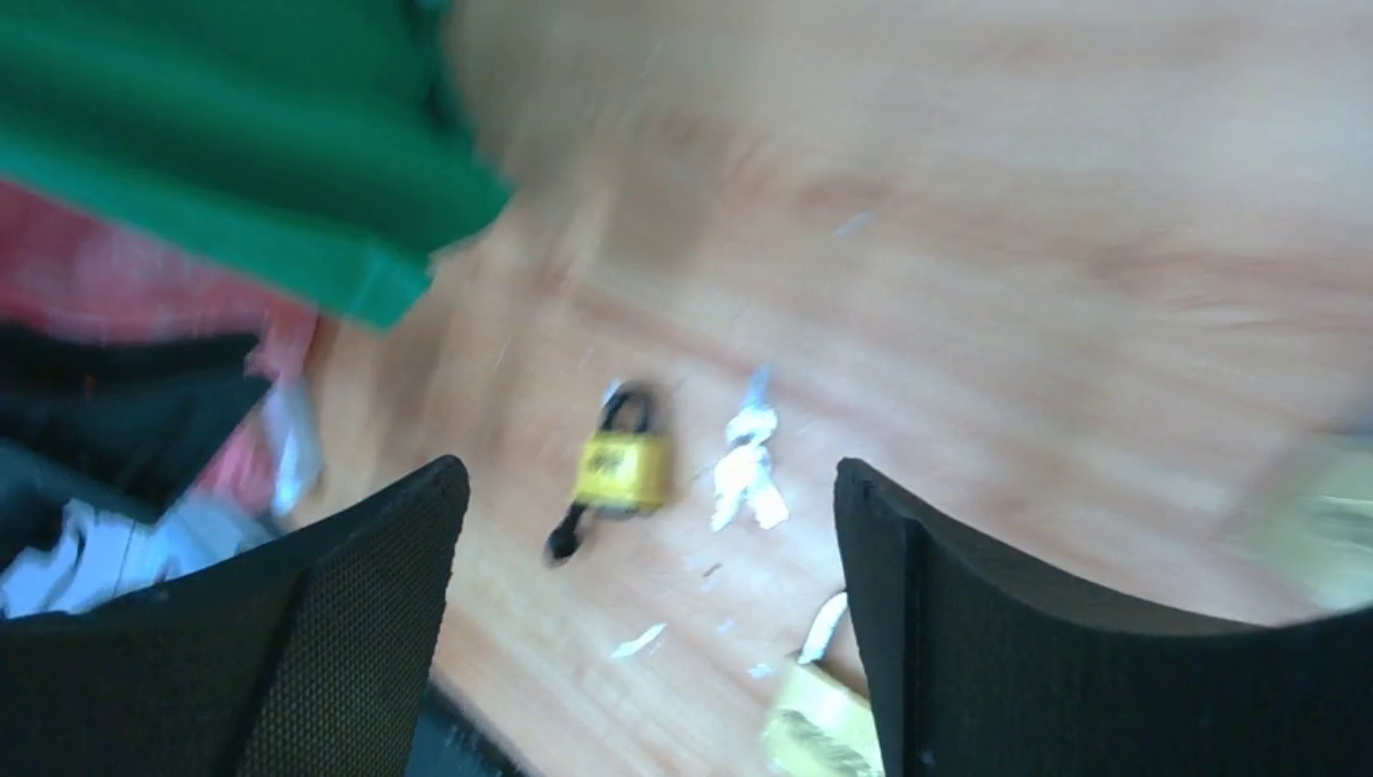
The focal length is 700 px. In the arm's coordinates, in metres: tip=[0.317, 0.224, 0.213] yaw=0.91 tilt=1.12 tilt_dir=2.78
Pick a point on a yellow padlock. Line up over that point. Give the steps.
Yellow padlock: pixel (620, 467)
Spot straight below the gripper: (893, 490)
Offset right in the image ≈ -0.141 m
Offset up in the image ≈ 0.013 m
Image right, in the arm's axes = (cos(yaw), sin(yaw)) = (cos(0.91), sin(0.91)) = (0.614, 0.790)
Image up, in the arm's axes = (-sin(yaw), cos(yaw)) = (-0.790, 0.614)
Move = offset right × image right + offset up × image up = -0.141 × (0.614, 0.790) + 0.013 × (-0.790, 0.614) = (-0.097, -0.103) m
Goal = tip + move = (0.317, 0.224) + (-0.097, -0.103) = (0.220, 0.121) m
Length of the move = √((-0.097)² + (-0.103)²) = 0.141 m
Lined up already (within 0.02 m)? 0.141 ≥ 0.02, so no
